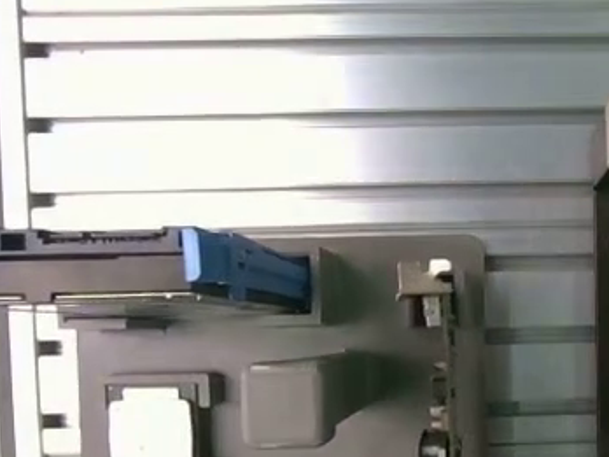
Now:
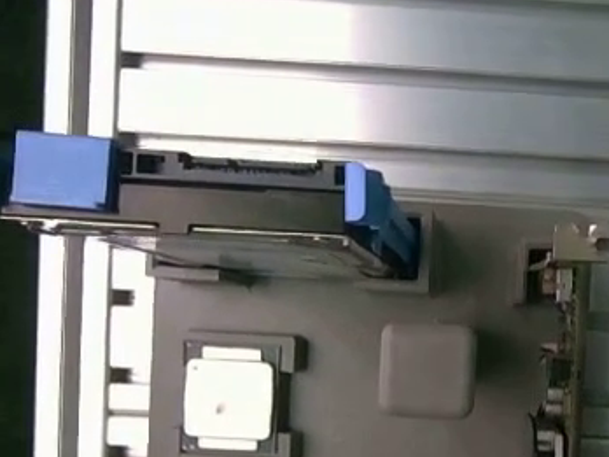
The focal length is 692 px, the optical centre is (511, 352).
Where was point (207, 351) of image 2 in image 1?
[128, 392]
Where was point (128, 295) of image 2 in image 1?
[55, 344]
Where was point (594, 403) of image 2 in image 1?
[499, 413]
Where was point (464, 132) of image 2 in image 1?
[356, 168]
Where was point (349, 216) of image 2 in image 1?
[189, 276]
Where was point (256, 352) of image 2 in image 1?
[173, 391]
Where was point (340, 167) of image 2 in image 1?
[180, 232]
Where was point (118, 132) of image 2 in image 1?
[31, 194]
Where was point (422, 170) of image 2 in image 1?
[319, 207]
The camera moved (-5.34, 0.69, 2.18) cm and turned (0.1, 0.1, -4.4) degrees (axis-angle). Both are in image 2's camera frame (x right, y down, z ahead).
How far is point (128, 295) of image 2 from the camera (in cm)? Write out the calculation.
In image 1: (55, 344)
Lens distortion: too large to triangulate
Estimated depth: about 35.4 cm
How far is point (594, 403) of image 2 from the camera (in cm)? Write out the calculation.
In image 1: (499, 413)
Lens distortion: small
With the camera's turn undone = (499, 413) rotated by (-0.1, -0.1, 4.4) degrees = (493, 413)
Disparity in x = 493 - 594 = -101 px
Pixels from centre = 493 - 511 = -18 px
Depth = (focal length * move right - pixels from centre * move ahead) / disparity = (692 * (-5.34) - (-18) * 2.18) / (-101) = (-3695.28 - (-39.24)) / (-101) = -3656.04 / (-101) = 36.2 cm
